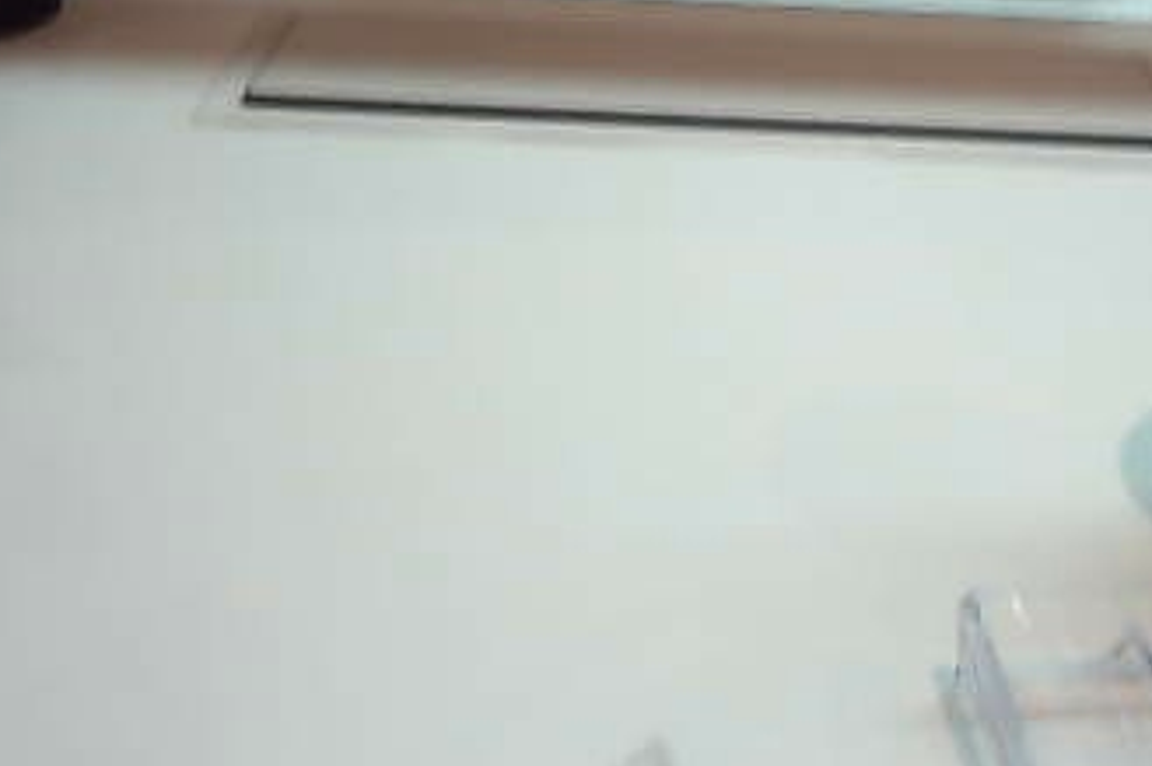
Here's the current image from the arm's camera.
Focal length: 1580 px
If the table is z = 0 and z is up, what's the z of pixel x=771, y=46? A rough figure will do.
0 centimetres
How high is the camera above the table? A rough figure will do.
26 centimetres
